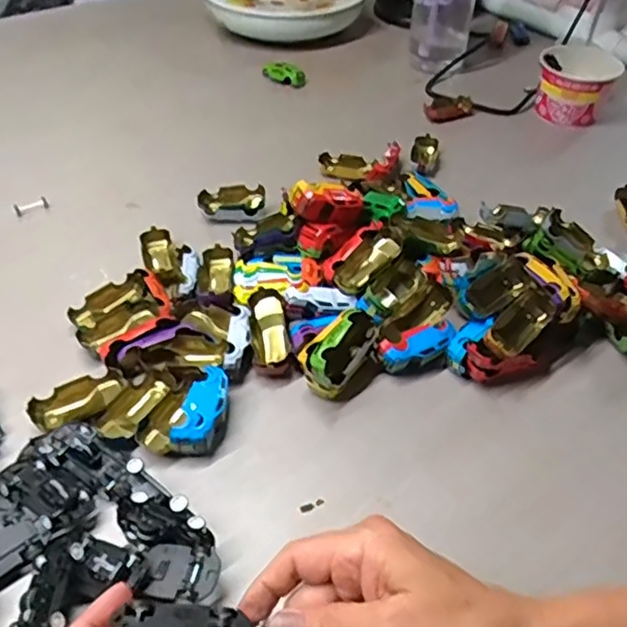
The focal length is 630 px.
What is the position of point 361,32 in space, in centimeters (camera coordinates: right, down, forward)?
(8.0, -46.0, 103.2)

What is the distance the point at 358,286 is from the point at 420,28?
514mm

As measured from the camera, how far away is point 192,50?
0.924 metres

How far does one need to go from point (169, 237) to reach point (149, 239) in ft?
0.061

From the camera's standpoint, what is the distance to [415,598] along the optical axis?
26.7 centimetres

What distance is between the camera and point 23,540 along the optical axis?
1.215 feet

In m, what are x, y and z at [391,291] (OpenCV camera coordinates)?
(0.065, -0.018, 0.522)

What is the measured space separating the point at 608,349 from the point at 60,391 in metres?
0.420

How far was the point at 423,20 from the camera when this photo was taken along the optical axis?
0.846m

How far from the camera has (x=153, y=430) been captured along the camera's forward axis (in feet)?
1.432

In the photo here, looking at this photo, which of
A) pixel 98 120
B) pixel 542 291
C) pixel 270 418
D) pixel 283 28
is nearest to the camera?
pixel 270 418

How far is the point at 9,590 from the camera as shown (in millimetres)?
363

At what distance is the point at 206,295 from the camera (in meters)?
0.512

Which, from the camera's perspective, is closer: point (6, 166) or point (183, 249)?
point (183, 249)

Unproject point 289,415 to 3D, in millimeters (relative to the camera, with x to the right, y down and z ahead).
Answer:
(-17, 74, 451)

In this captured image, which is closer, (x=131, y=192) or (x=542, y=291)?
(x=542, y=291)

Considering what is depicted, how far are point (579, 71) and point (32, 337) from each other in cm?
65.6

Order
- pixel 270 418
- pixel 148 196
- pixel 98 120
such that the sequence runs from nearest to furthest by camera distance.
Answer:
pixel 270 418
pixel 148 196
pixel 98 120

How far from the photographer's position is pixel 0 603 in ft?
1.179

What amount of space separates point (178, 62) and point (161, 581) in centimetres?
75.9

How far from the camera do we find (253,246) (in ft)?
1.846

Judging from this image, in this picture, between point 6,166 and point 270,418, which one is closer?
point 270,418

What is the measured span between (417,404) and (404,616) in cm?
21.5
